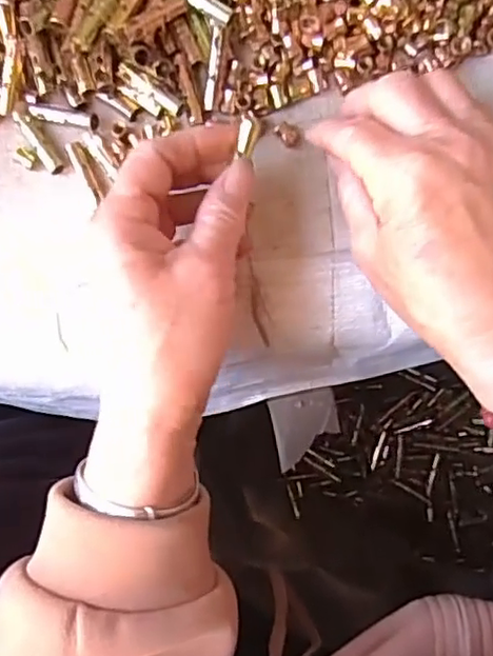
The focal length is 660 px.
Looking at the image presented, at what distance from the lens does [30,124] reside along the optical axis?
0.355 meters

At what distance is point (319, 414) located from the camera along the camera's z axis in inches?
14.96

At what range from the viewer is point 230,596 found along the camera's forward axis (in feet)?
0.965

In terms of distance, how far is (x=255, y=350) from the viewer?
0.345 meters

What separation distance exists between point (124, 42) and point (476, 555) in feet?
1.806

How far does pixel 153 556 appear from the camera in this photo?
27.0 cm

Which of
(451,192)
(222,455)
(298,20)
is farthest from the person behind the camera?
(222,455)

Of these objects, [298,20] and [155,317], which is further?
[298,20]

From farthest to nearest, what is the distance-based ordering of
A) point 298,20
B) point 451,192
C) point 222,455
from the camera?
point 222,455 → point 298,20 → point 451,192

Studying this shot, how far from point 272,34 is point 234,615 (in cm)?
27.7

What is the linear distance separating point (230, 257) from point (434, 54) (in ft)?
0.490

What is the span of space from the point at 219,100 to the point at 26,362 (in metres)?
0.170

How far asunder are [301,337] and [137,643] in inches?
6.51

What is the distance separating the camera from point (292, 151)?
33.8 centimetres

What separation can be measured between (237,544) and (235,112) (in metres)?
0.356

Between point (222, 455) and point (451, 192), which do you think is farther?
point (222, 455)

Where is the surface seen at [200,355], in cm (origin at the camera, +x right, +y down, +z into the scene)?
(-1.9, 1.1, 26.7)

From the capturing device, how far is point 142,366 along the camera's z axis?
262 mm

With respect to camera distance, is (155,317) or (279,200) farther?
(279,200)

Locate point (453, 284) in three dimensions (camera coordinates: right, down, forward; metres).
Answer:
(0.084, -0.017, 0.269)

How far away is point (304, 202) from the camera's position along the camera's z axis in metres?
0.341

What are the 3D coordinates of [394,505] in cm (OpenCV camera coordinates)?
(14.2, 17.1, 63.3)

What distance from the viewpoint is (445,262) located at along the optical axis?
0.878 ft
